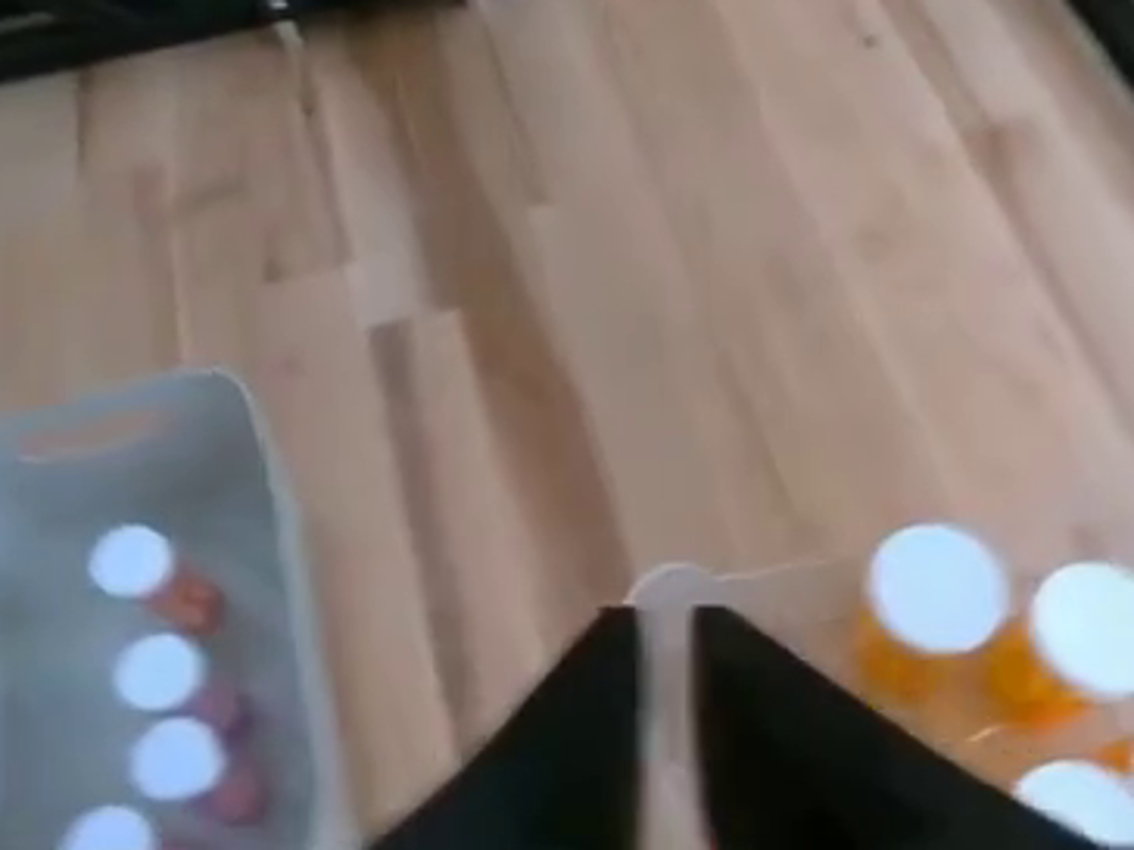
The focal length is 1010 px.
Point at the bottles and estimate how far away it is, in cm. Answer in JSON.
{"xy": [933, 586], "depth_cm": 33.6}
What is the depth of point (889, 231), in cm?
48.7
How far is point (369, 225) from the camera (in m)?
0.50
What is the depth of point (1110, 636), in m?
0.33
